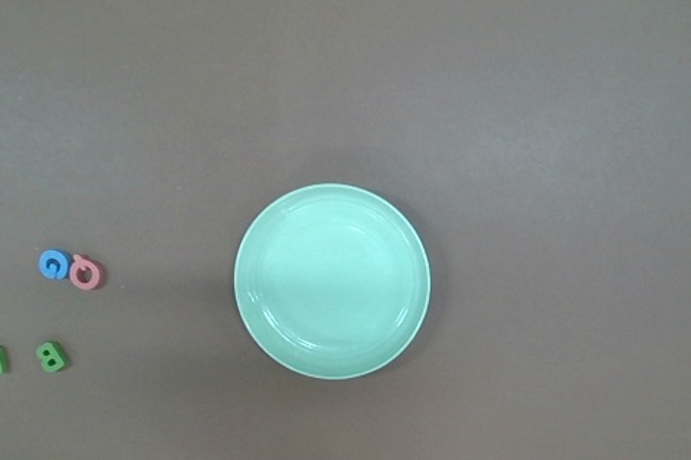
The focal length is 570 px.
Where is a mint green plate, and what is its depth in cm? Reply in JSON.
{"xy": [333, 282], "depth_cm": 59.2}
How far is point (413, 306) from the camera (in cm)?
58.2
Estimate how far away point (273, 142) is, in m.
0.574
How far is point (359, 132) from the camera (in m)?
0.568
